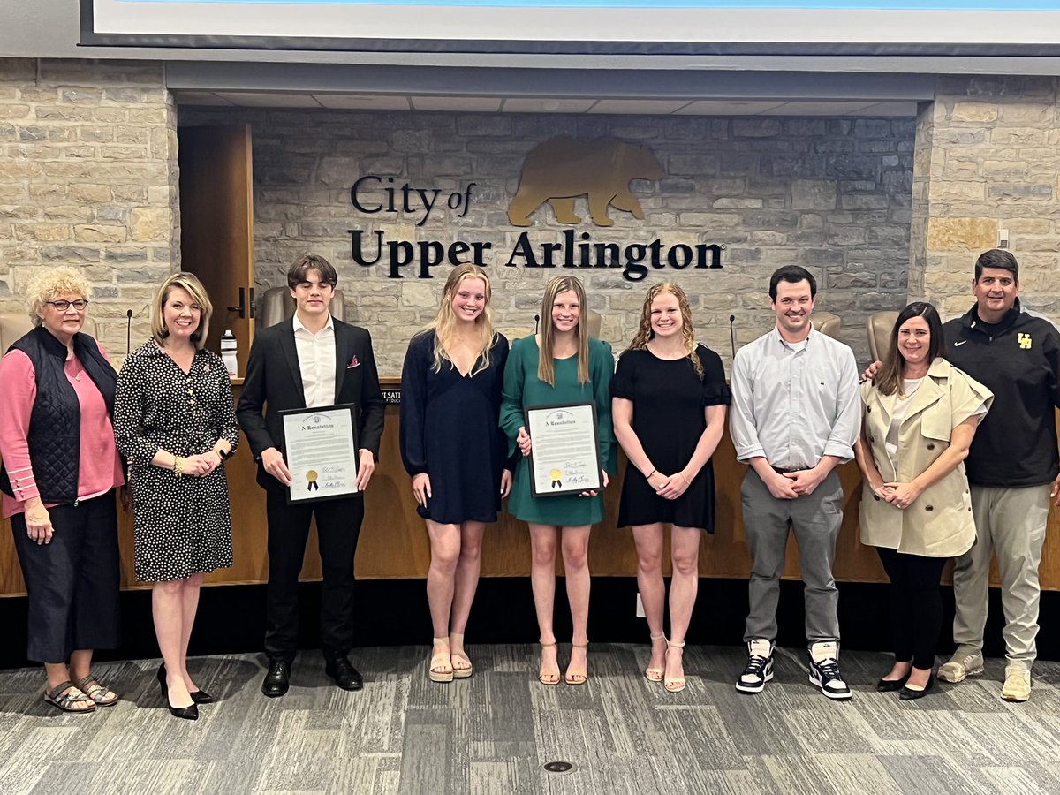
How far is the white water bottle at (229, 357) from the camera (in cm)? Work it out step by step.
Endpoints: (229, 329), (230, 378)
Physical size ≈ 29.3 cm
Size in the image = √((230 − 229)² + (378 − 329)²) = 49 px
Focal length ≈ 1090 px
Distance from the camera = focal length × physical size ÷ size in the image = 1090 × 29.3 ÷ 49 = 651.8 cm
